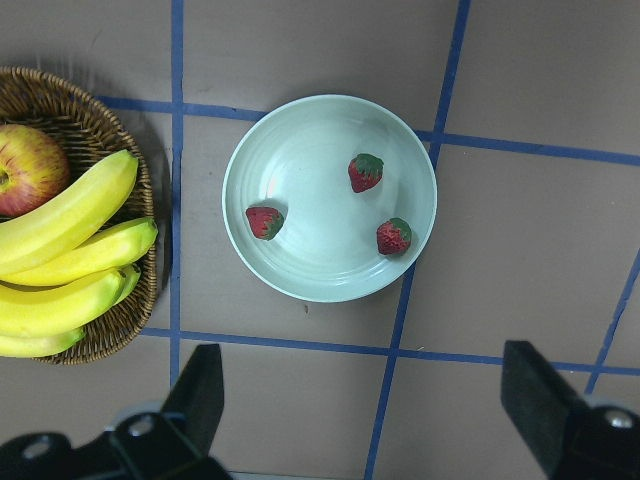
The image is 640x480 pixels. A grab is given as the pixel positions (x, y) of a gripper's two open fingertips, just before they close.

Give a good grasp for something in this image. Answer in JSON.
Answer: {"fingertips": [[337, 182], [391, 155]]}

